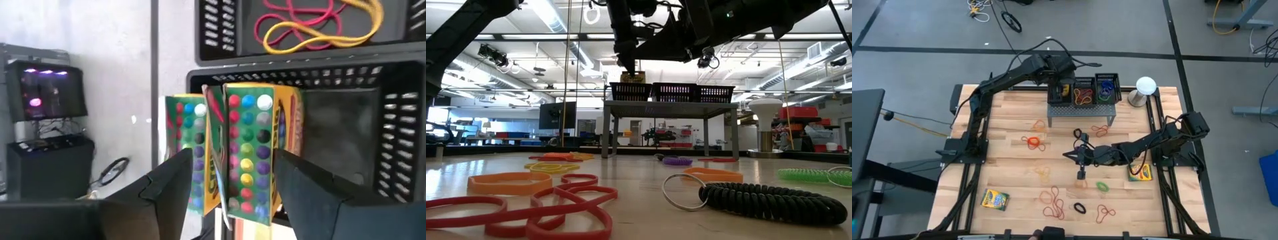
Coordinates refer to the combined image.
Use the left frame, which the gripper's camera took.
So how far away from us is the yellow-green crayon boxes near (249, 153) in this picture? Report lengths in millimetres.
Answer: 111 mm
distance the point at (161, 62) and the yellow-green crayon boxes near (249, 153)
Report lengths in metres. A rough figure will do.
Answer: 1.56 m
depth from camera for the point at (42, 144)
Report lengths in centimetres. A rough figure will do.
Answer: 183 cm
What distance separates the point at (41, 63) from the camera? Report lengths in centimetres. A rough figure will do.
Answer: 184 cm
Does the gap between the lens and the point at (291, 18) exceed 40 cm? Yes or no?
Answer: no
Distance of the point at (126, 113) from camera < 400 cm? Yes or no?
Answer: yes
